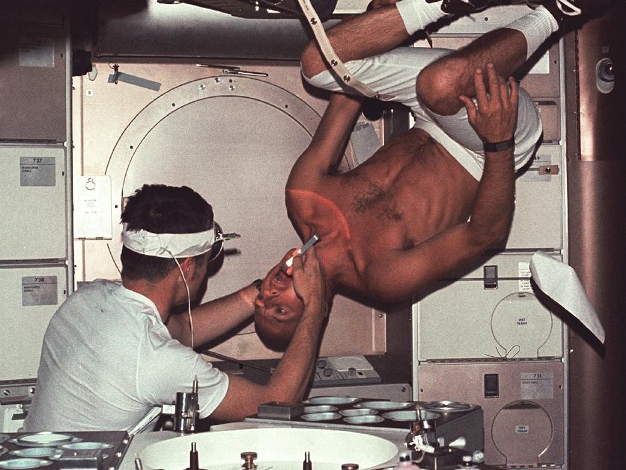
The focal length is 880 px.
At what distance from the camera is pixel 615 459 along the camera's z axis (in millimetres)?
3586

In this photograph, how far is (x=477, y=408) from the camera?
2221 millimetres

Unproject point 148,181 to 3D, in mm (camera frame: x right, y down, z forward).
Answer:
(-740, -242, 3945)

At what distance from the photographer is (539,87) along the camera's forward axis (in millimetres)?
3684

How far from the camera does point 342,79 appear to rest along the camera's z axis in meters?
2.72

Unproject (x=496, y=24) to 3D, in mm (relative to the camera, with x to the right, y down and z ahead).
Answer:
(754, -866, 3619)

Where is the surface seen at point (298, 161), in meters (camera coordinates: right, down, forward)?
(-0.06, -0.31, 3.65)

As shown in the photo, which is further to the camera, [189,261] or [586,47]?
[586,47]

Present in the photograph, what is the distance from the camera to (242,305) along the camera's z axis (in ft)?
10.8

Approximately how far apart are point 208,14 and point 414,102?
89 cm

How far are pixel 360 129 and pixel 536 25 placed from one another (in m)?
1.29

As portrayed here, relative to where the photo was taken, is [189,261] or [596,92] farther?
[596,92]

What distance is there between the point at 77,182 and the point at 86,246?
0.94 ft

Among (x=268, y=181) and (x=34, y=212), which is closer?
(x=34, y=212)

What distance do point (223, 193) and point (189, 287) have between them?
1300 mm

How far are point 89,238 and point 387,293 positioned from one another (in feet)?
4.54

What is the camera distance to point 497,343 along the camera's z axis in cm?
364

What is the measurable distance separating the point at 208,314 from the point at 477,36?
1600 mm

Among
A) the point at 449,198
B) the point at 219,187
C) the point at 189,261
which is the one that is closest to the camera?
the point at 189,261

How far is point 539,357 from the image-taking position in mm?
3662

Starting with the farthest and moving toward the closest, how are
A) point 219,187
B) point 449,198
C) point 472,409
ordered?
point 219,187 → point 449,198 → point 472,409

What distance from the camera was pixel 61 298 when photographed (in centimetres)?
346

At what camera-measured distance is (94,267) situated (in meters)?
3.92
